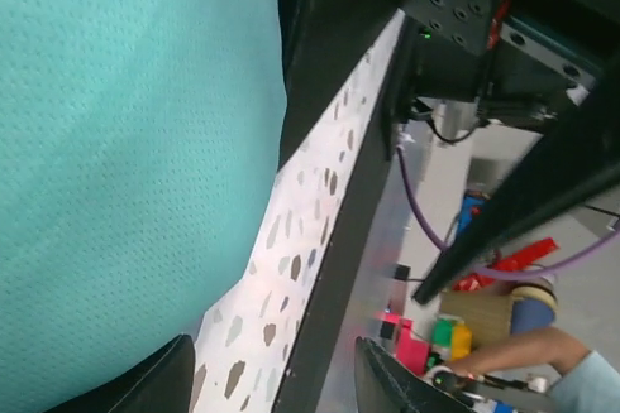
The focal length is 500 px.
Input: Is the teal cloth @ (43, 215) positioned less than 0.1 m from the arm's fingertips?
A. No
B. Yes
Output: B
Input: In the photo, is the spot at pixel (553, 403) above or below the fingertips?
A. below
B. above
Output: A
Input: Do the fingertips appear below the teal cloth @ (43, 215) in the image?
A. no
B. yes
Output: B
